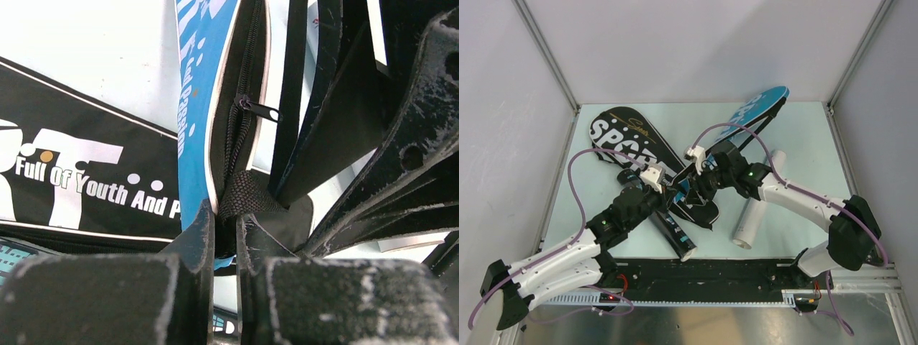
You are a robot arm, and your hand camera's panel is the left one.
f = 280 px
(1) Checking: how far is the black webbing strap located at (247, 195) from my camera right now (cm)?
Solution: The camera is 12.2 cm from the black webbing strap located at (247, 195).
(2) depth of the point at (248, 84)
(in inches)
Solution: Roughly 5.7 in from the viewpoint.
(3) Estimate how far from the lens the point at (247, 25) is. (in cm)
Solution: I'd say 14.7 cm.
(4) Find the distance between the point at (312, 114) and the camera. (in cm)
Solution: That's 14.1 cm.
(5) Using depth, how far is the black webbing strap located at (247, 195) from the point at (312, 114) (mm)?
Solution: The distance is about 55 mm.
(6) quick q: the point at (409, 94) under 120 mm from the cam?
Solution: Yes.
